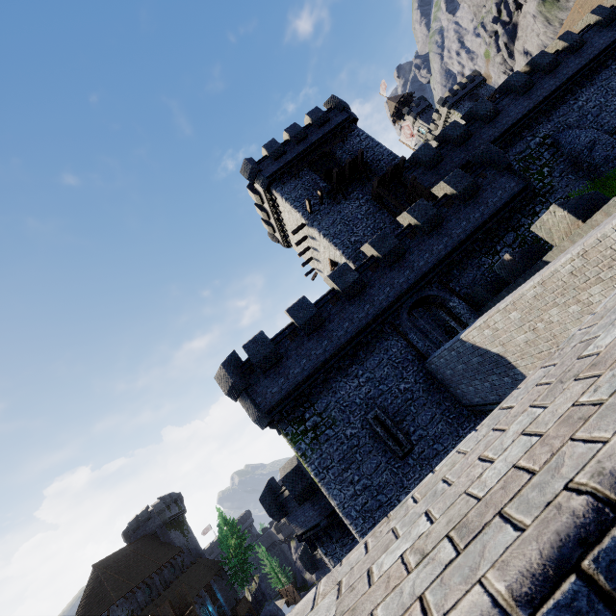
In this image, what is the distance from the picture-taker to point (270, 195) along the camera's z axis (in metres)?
27.4

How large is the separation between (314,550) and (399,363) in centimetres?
1301

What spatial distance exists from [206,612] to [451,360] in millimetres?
53079

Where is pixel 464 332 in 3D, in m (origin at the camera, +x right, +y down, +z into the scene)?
(5.05, 0.79, 9.94)

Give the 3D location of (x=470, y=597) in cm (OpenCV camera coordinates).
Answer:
(34, 61, 65)

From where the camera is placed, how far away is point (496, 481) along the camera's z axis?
3.12 ft

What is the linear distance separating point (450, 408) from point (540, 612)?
16.4 metres

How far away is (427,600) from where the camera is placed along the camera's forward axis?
74cm

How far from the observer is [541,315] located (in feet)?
21.6

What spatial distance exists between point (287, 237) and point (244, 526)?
7809 cm

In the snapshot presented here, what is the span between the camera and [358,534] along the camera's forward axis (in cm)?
1384

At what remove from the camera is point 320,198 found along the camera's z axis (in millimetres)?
24578

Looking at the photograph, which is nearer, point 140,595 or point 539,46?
point 140,595

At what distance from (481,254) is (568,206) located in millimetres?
8463

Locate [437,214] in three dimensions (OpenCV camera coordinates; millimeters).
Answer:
(7382, -5351, 17562)

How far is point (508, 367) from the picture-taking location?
9.05 meters

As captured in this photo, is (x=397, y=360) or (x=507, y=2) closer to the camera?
(x=397, y=360)

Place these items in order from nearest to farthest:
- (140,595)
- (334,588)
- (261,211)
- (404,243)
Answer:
(334,588), (404,243), (261,211), (140,595)

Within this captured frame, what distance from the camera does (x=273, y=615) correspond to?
45.0 m

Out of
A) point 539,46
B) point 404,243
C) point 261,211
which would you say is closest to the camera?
point 404,243

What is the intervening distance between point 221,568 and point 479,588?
217 ft

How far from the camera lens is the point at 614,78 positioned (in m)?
23.8
